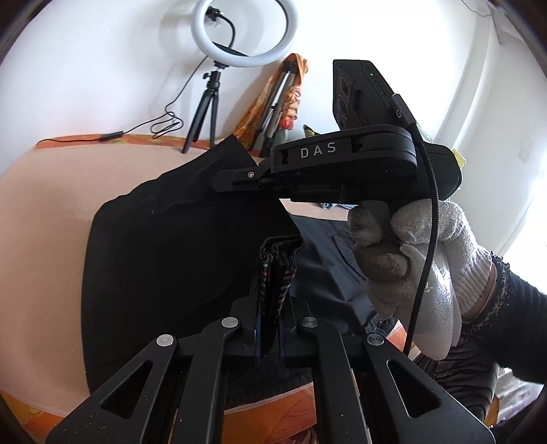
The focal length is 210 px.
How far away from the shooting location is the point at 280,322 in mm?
80

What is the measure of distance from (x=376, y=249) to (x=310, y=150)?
0.09 metres

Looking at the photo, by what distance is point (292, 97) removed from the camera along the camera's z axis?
1.498 feet

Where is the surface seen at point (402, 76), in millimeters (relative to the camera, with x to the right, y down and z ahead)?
(547, -624, 565)

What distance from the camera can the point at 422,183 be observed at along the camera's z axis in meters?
0.10

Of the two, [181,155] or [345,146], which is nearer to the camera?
[345,146]

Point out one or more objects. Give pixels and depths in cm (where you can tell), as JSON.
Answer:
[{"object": "black fabric pants", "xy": [164, 246]}, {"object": "dark sleeve", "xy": [519, 307]}, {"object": "white knit glove", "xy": [410, 252], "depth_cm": 12.0}, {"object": "pale pink blanket-covered table", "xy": [44, 212]}, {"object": "small black tripod", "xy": [213, 86], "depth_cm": 38.2}]

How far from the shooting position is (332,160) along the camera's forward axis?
9.7cm

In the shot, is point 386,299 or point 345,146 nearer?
point 345,146

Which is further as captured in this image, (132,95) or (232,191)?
(132,95)

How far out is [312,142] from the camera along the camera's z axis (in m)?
0.10

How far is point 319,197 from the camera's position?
18.8cm

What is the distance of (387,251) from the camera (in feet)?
0.43

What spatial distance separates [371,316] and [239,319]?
0.23 m

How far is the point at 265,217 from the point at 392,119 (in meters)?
0.12

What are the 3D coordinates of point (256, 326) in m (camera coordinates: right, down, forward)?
(-0.006, 0.039, 0.076)

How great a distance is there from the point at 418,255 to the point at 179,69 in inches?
23.45

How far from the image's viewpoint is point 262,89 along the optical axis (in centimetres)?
47.4
